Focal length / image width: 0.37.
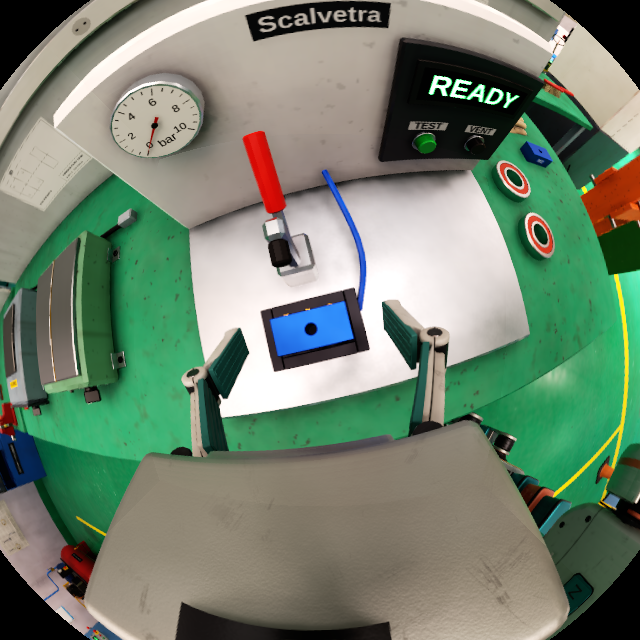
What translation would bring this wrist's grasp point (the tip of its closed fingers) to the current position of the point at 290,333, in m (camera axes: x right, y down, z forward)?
(-0.024, 0.003, 0.068)

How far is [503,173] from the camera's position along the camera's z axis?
291 millimetres

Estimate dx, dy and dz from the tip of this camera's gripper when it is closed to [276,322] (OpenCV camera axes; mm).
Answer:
(-39, -8, 70)

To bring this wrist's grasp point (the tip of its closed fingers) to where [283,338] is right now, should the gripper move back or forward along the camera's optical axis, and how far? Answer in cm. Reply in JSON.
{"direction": "forward", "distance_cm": 6.8}

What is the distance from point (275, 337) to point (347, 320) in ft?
0.248

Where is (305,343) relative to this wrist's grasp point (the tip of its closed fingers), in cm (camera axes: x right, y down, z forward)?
(-0.9, 1.3, 6.6)

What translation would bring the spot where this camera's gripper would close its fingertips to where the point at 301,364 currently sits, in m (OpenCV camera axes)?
(-0.015, 0.040, 0.094)

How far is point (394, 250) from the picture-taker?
287 mm

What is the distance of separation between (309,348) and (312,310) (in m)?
0.039

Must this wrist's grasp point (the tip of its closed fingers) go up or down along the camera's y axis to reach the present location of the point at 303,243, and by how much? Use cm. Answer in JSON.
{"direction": "up", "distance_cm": 8.9}

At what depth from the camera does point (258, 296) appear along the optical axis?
0.294 m

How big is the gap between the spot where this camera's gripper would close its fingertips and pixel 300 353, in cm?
10.6

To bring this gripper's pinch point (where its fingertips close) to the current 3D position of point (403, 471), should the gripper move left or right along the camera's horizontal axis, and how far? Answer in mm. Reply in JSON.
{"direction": "right", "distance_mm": 23}

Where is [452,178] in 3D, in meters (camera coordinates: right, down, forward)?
(0.210, -0.225, 0.289)

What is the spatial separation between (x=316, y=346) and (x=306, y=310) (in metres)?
0.038

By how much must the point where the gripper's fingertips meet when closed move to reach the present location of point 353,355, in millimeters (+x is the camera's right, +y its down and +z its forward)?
(46, 32, 108)

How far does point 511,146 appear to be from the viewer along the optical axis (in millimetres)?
317

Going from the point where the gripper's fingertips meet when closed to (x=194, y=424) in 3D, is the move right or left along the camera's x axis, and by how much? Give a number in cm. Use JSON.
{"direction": "left", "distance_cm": 5.4}

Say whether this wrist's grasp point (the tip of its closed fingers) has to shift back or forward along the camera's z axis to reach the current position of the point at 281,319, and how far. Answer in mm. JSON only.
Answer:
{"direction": "forward", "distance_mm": 70}

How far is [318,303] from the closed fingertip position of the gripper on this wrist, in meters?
0.102
